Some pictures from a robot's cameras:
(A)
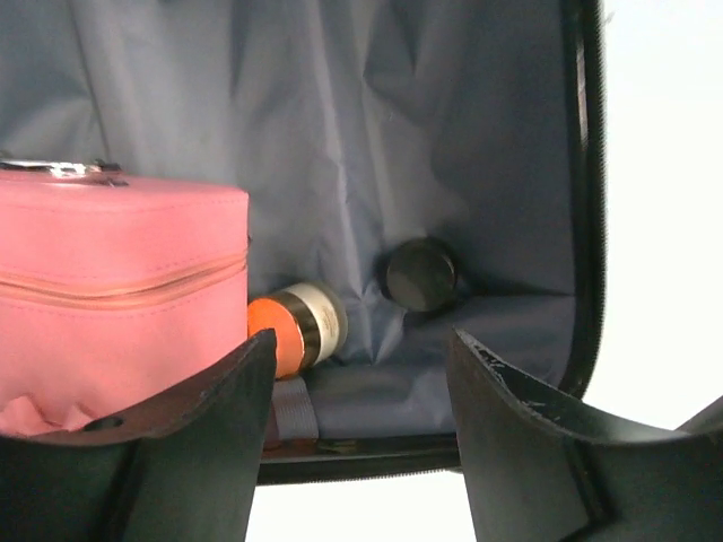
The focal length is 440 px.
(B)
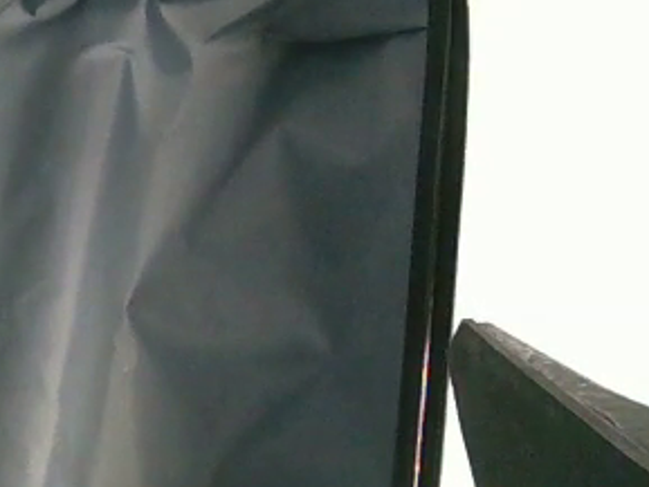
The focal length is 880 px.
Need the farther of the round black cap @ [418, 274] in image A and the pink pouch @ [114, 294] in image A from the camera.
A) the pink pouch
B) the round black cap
B) the round black cap
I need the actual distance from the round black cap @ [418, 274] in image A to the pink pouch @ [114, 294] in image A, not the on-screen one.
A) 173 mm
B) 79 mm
A) 173 mm
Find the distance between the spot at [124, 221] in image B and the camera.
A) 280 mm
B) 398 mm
B) 398 mm
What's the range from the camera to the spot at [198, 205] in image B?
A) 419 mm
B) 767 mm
A) 419 mm
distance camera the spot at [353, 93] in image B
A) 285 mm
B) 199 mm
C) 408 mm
C) 408 mm
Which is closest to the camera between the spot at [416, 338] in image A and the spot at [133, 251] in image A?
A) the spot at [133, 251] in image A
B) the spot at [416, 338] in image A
A) the spot at [133, 251] in image A
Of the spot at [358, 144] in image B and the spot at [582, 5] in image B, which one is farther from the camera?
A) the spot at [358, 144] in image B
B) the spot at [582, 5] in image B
B) the spot at [582, 5] in image B
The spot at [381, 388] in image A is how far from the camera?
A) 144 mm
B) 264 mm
B) 264 mm
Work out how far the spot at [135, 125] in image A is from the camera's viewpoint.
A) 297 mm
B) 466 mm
A) 297 mm
